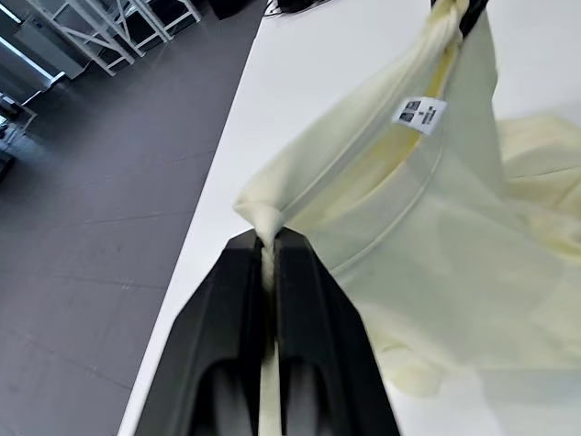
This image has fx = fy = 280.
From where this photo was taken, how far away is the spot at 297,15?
That's 78.6 centimeters.

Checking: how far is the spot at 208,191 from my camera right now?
58.9 centimeters from the camera.

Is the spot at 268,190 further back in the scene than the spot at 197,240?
no

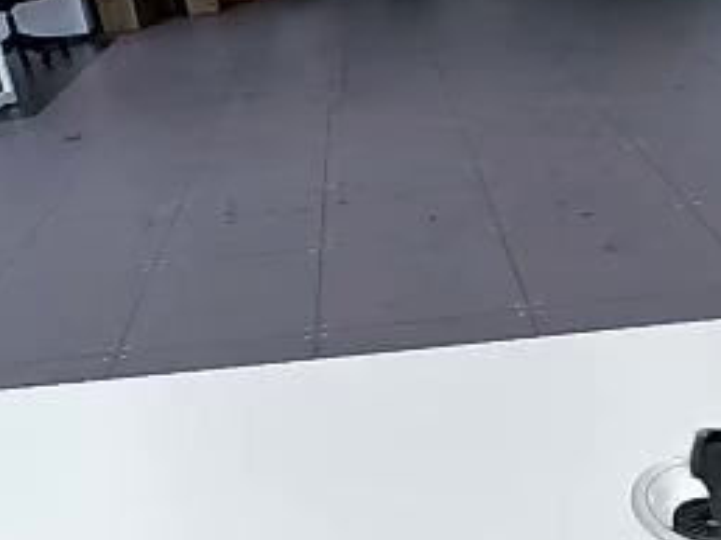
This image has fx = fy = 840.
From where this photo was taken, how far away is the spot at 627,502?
That's 37.5 centimeters.

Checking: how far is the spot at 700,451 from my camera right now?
9.5 centimeters from the camera.

